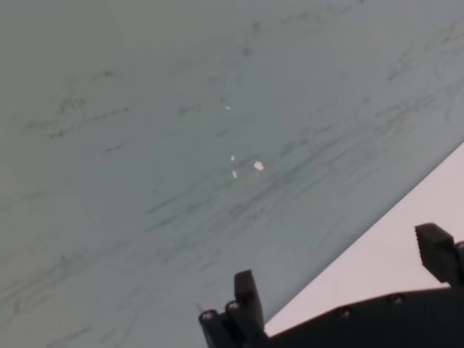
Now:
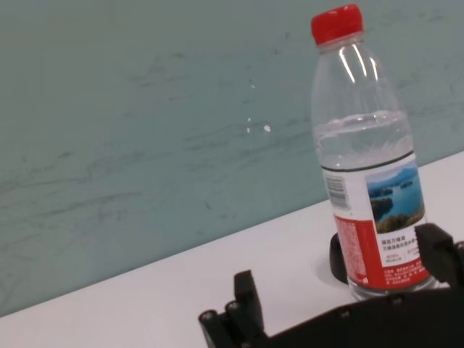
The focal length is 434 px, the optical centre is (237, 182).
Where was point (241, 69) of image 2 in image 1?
[207, 84]
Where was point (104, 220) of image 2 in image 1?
out of view
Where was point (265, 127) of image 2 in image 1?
[256, 164]
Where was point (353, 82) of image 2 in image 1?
out of view
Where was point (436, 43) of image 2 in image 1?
[412, 20]
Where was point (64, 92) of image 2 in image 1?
out of view
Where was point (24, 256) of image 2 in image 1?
out of view
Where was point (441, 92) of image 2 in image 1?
[428, 78]
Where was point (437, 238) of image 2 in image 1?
on the gripper
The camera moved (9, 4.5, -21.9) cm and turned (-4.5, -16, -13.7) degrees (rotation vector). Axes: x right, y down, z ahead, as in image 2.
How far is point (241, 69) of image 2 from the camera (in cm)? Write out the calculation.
Same point in image 1: (207, 84)
Lens distortion: small
Corrected for the turn = (207, 84) rotated by (4.5, 16, 13.7) degrees = (359, 55)
Disparity in x = 359 - 241 = 118 px
Pixels from centre = 359 - 237 = 122 px
Depth = (focal length * move right - pixels from centre * move ahead) / disparity = (434 * 9 - 122 * (-21.9)) / 118 = (3906 - (-2671.8)) / 118 = 6577.8 / 118 = 55.7 cm
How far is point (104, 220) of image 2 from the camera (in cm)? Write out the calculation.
Same point in image 1: out of view, so can't triangulate
Estimated depth: about 53.6 cm
